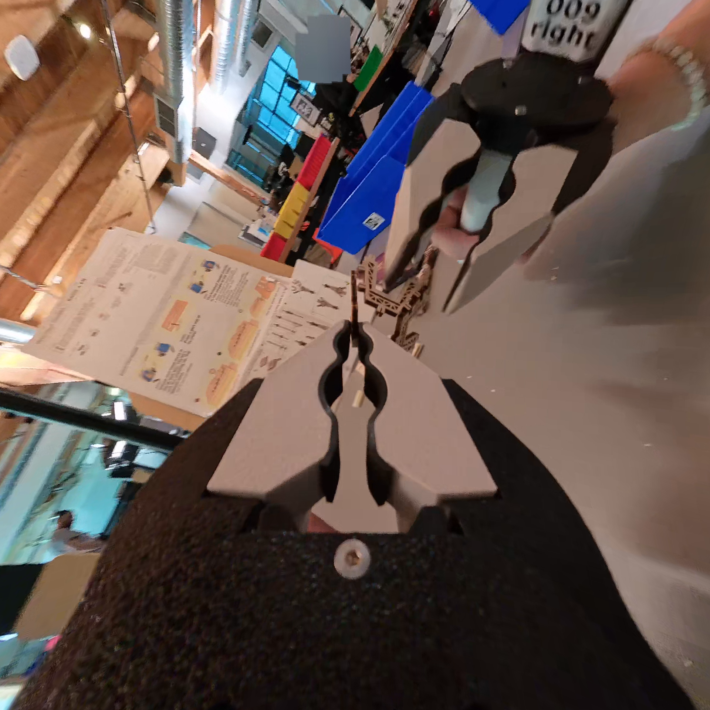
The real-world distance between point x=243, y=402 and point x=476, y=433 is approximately 0.066 m.
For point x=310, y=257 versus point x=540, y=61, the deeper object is point x=310, y=257.
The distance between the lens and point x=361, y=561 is 0.052 m.
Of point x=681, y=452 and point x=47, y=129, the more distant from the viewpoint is point x=47, y=129.
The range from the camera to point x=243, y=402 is 0.088 m.
